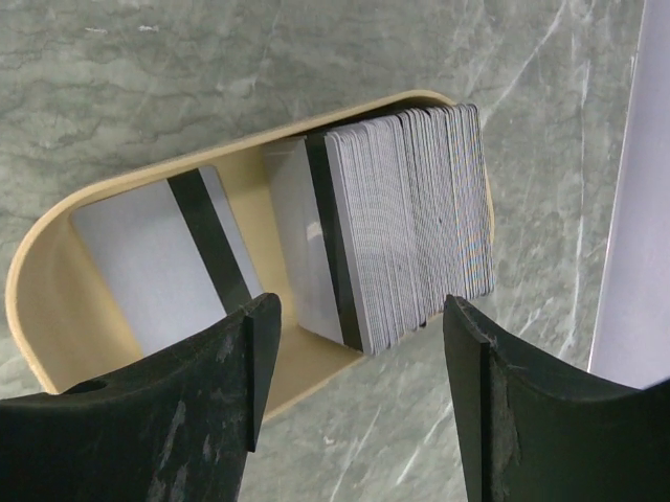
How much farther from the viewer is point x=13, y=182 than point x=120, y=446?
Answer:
Approx. 4.2 inches
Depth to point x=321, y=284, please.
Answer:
Approx. 7.6 inches
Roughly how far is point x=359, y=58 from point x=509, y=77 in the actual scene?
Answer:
Approx. 4.2 inches
